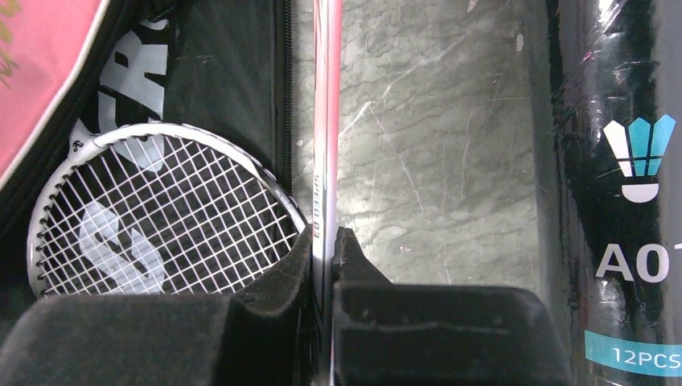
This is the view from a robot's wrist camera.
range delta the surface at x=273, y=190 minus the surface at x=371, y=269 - 9.9 centimeters.
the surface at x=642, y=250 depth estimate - 12.6 centimeters.
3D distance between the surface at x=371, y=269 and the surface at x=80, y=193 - 23.0 centimeters.
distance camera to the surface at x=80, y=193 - 23.0 centimeters.
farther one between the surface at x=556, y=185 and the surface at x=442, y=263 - The surface at x=442, y=263.
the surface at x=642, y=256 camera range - 12.6 centimeters.
